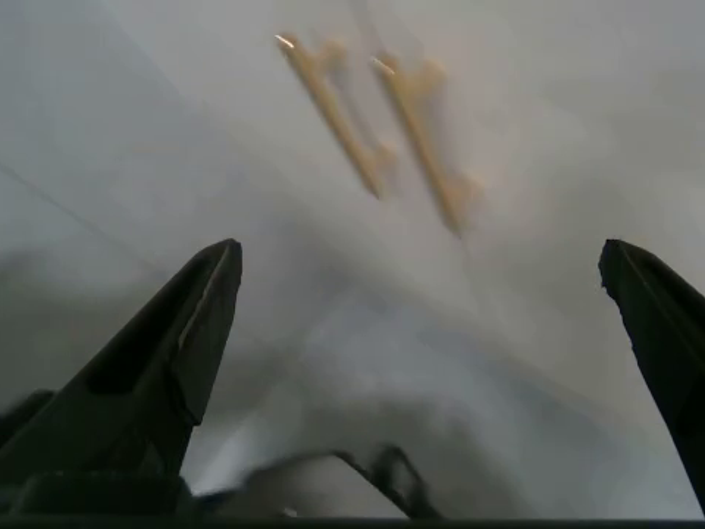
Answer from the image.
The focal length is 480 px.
Does point column 294, row 429 sit beyond the 0.4 m mark from the camera? Write 1 for yes and 0 for no. -> 1
Does point column 0, row 191 sit beyond the 1 m mark from the camera? Write 1 for yes and 0 for no. -> 0
Does point column 129, row 241 sit beyond the 0.31 m mark from the camera? Write 1 for yes and 0 for no. -> 1
Does point column 82, row 90 sit beyond the 0.3 m mark from the camera? Write 1 for yes and 0 for no. -> 1
Does point column 141, row 215 sit beyond the 1 m mark from the camera? Write 1 for yes and 0 for no. -> 0
